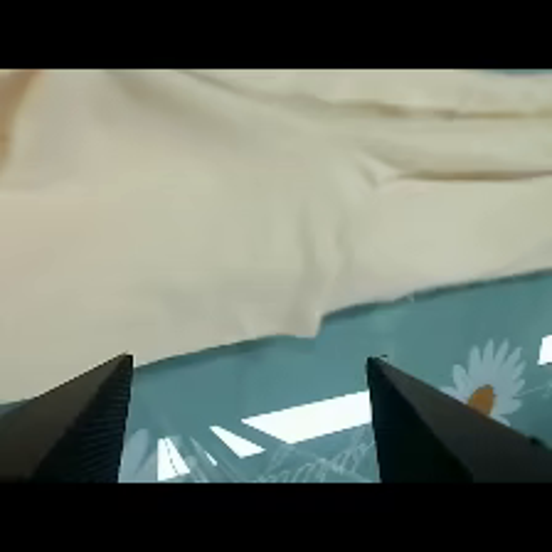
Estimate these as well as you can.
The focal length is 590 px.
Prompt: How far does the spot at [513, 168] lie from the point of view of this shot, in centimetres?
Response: About 43.0 cm.

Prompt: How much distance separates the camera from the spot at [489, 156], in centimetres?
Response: About 41.1 cm.

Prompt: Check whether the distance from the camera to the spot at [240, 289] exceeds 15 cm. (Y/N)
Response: Y.

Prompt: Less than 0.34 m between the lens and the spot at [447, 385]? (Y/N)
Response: N.

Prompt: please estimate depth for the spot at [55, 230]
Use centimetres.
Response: About 26.5 cm.

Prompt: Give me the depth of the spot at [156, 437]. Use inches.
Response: About 12.7 in.

